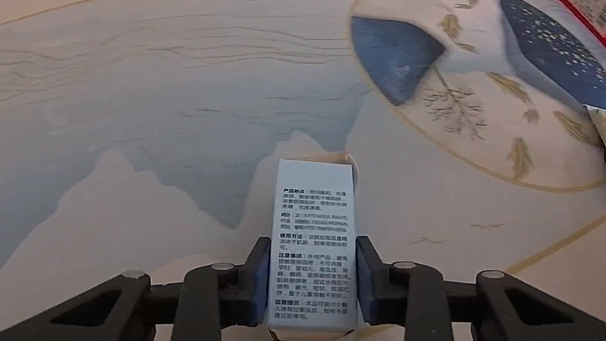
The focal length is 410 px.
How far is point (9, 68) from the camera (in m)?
0.23
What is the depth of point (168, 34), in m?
0.26
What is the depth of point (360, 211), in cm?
19.0
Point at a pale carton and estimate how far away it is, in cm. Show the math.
Pixel: (314, 245)
Opposite edges: (270, 250), (355, 250)
Apparent size = 355 - 270 = 85 px
Actual size ≈ 2.9 cm
Depth = focal length * actual size / apparent size = 410 * 2.9 / 85 = 14.0 cm
